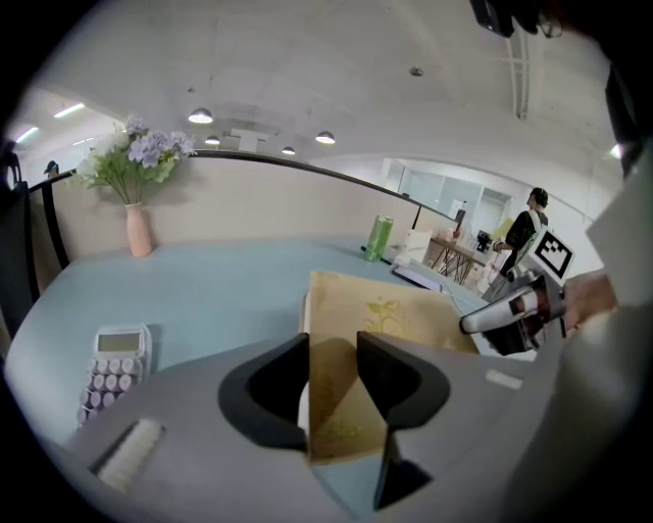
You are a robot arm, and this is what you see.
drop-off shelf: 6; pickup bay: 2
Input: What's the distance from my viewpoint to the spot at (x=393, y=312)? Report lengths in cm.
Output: Roughly 13 cm
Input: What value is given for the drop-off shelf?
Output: The drop-off shelf's value is 6.
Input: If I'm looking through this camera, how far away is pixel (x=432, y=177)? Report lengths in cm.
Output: Roughly 400 cm
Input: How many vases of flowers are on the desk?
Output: Just one.
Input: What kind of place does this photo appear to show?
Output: It looks like an office, with a light blue desk beside a low partition.
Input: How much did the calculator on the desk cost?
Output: The photo doesn't show what the calculator cost, so I can't tell.
